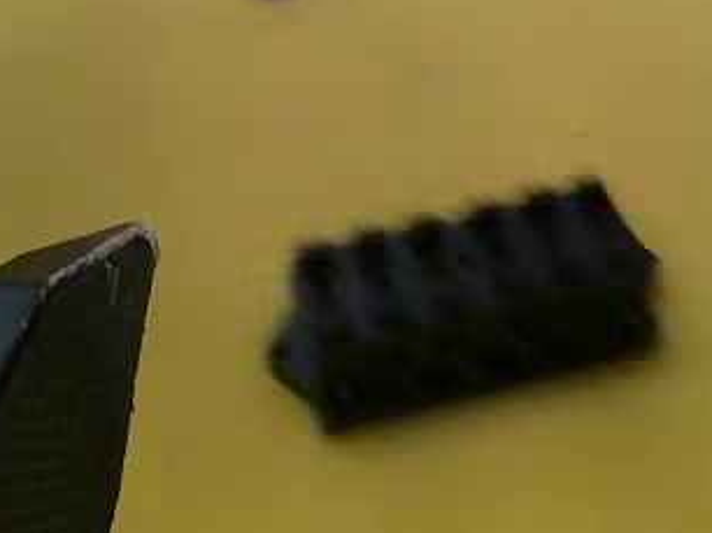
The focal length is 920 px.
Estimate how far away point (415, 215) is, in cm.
30.3
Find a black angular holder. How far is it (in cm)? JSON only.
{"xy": [433, 313], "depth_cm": 23.5}
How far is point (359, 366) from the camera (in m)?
0.232
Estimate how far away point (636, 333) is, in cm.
24.8
